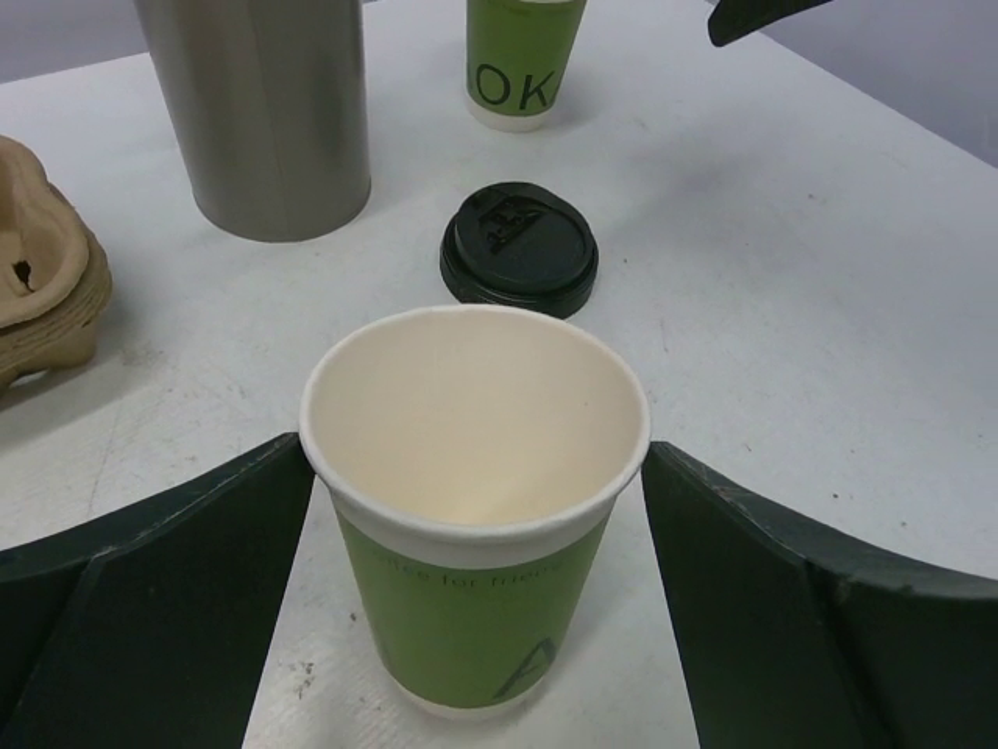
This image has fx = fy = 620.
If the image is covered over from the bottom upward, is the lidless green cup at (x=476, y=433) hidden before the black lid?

yes

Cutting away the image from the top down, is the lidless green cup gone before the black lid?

no

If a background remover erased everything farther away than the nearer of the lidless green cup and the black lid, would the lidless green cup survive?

yes

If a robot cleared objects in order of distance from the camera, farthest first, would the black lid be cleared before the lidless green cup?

yes

